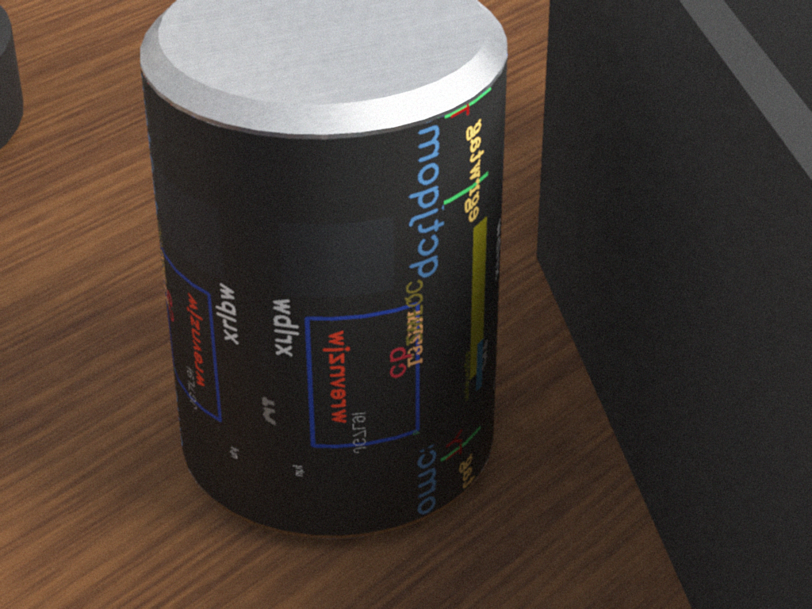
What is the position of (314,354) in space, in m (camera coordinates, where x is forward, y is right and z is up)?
(0.331, -0.018, -0.010)

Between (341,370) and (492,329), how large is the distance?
1.63 inches

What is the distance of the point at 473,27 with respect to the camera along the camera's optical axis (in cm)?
32.8

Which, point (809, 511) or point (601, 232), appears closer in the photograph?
point (809, 511)

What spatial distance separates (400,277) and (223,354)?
0.04 metres

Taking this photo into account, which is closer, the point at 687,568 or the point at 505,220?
the point at 687,568

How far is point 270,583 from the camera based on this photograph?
1.166 feet

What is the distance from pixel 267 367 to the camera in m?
0.34

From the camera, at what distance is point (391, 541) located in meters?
0.37

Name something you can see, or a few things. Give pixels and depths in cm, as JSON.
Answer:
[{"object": "can", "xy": [330, 251], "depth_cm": 31.6}]

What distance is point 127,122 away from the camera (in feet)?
1.71

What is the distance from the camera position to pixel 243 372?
1.112ft

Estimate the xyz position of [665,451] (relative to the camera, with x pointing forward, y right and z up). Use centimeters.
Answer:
(35.5, 5.6, -3.2)

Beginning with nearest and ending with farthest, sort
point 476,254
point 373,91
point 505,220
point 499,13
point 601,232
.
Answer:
point 373,91 → point 476,254 → point 601,232 → point 505,220 → point 499,13

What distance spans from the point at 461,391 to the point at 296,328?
0.146 ft

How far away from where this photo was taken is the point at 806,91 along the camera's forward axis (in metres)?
0.43

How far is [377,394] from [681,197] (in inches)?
2.91

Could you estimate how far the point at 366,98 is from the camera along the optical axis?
304 millimetres
